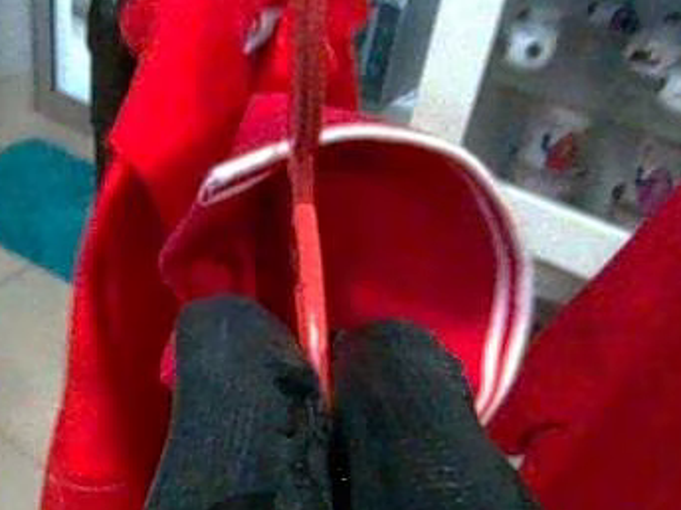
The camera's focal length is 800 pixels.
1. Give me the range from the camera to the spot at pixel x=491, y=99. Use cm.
About 83.9 cm
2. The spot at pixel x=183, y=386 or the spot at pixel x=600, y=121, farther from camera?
The spot at pixel x=600, y=121
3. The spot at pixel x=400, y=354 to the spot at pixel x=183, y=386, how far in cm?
About 2.2 cm
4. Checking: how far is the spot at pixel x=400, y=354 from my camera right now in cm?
About 8.1 cm
